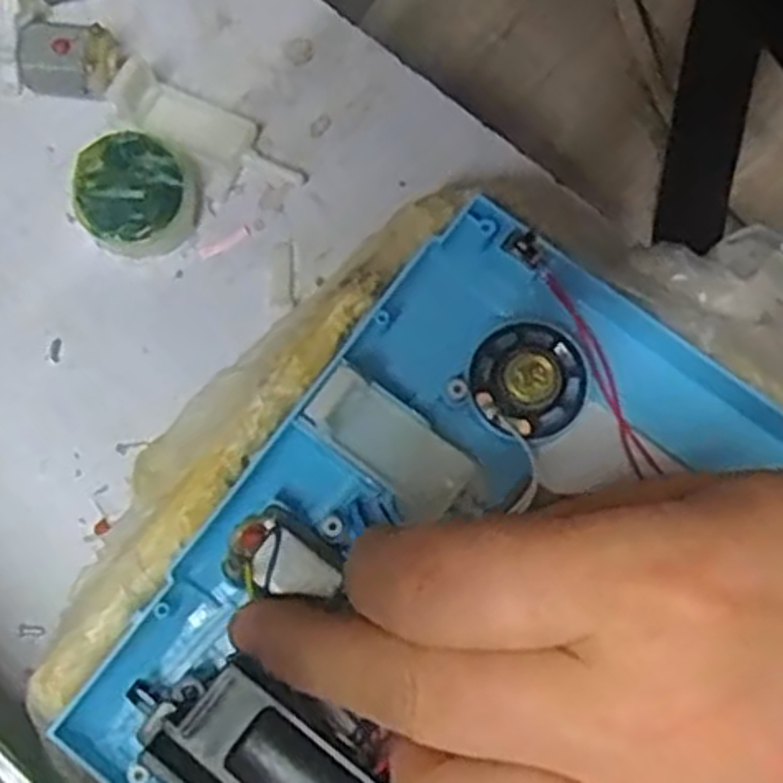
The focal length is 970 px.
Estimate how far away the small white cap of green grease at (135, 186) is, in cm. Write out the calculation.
Edge pixels: (70, 194), (200, 194)
Physical size ≈ 3.7 cm
Apparent size = 200 - 70 = 130 px
Distance from the camera = focal length × physical size / apparent size = 970 × 3.7 / 130 = 27.6 cm
